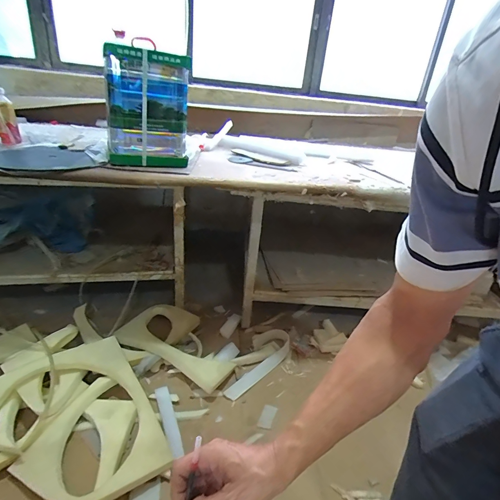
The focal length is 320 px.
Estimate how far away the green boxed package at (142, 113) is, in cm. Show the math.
Edges: (145, 49), (145, 167)
Physical size ≈ 36.0 cm
Apparent size = 167 − 49 = 118 px
Distance = focal length × physical size ÷ apparent size = 320 × 36.0 ÷ 118 = 97.6 cm
